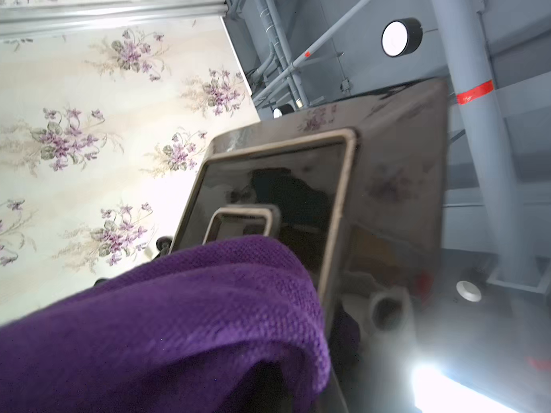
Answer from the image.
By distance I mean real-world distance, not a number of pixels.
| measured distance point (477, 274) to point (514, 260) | 30 cm |
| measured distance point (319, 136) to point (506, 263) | 195 cm |
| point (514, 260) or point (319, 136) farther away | point (514, 260) |
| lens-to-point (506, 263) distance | 149 cm |
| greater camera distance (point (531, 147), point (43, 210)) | point (531, 147) |
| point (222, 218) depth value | 18 cm |
